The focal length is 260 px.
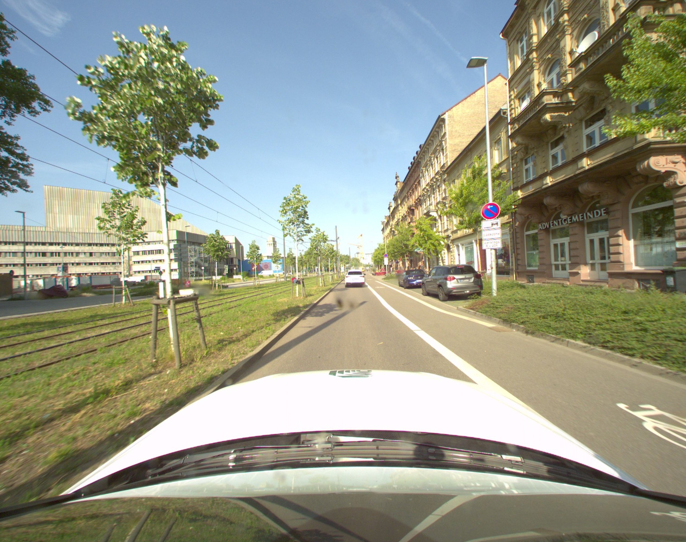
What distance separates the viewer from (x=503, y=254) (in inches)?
803

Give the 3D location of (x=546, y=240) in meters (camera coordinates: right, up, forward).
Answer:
(11.99, 1.79, 15.30)

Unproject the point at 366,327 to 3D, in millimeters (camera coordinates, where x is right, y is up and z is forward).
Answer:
(624, -1486, 7000)

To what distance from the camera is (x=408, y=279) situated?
18829 mm

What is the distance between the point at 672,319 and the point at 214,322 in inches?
403

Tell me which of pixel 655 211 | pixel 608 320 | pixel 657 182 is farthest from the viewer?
pixel 655 211

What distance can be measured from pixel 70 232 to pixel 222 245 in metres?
83.2

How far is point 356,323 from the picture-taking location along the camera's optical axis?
298 inches

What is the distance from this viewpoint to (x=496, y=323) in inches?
282

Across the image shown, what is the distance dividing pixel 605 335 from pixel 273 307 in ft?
32.2

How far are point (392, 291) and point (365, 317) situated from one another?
846cm

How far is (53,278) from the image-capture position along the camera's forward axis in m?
54.1

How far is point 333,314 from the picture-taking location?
29.6ft

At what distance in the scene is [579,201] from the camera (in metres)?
12.8

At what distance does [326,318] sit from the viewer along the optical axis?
8.45 m

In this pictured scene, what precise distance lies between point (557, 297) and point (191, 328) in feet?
33.2

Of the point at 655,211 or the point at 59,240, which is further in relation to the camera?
the point at 59,240

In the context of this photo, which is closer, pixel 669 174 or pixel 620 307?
pixel 620 307

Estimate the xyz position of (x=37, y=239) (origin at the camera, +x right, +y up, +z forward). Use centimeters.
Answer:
(-8164, 839, 7132)

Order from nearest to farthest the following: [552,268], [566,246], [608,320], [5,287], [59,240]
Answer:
[608,320]
[566,246]
[552,268]
[5,287]
[59,240]

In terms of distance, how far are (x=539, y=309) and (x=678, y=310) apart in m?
2.22

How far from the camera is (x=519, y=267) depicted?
17822mm

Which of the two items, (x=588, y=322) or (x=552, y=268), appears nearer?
(x=588, y=322)
